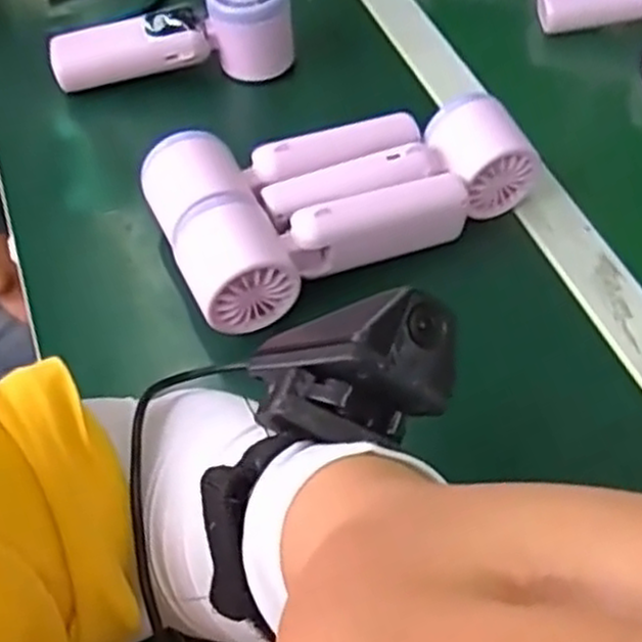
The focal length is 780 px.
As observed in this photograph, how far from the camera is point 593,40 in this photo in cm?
65.9

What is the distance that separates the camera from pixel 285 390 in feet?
0.67

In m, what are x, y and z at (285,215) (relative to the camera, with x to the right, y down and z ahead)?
(-0.019, -0.058, 0.451)

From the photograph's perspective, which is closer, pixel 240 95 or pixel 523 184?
pixel 523 184

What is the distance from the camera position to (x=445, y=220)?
0.47m

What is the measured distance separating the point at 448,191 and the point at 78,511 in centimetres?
29.9

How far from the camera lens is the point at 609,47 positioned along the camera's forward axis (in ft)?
2.17

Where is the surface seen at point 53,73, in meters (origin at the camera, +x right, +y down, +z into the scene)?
(-0.183, -0.168, 0.569)

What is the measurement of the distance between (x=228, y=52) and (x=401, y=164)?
185 mm

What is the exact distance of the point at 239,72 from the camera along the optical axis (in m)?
0.59

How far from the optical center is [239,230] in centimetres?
43.5

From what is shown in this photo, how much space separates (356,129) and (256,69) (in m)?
0.13

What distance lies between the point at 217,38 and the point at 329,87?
0.09 meters

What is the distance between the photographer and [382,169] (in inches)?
18.22

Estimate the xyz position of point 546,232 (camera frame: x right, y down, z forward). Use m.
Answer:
(0.144, -0.054, 0.502)

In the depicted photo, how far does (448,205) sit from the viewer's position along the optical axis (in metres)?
0.46

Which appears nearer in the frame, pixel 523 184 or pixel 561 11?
pixel 523 184

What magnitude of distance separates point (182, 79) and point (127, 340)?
0.754 feet

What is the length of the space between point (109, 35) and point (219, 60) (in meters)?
0.08

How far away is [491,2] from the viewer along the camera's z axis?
2.612 ft
